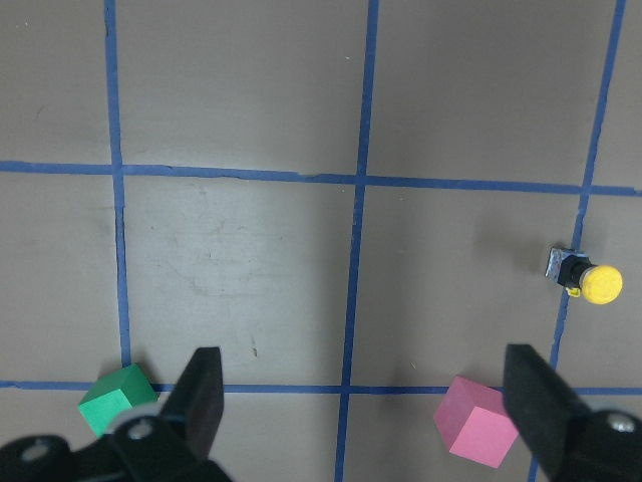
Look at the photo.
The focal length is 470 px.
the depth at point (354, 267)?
Around 49.7 cm.
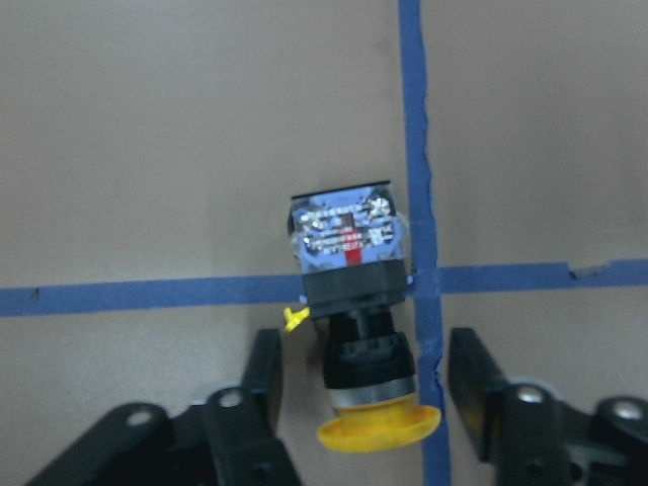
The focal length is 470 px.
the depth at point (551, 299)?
Around 17.6 cm.
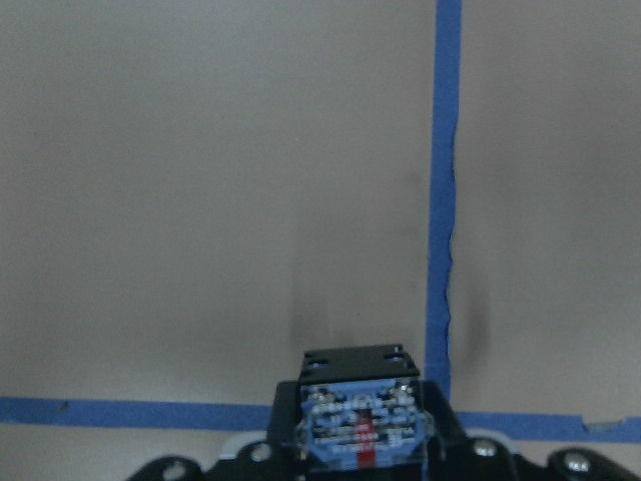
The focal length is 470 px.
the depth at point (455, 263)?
Around 17.5 cm.
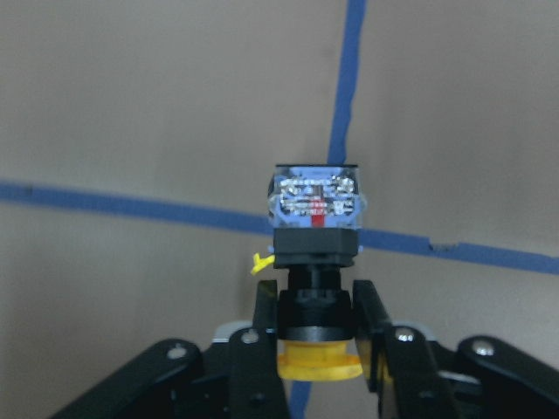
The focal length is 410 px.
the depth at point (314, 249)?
Around 14.7 cm.
